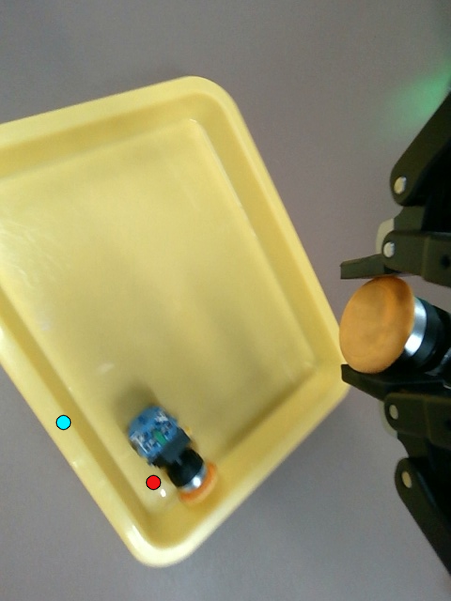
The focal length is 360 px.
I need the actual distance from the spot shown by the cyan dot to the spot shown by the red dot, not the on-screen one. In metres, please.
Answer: 0.10
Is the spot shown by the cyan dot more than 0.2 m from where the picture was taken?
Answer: Yes
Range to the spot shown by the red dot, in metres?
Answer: 0.30
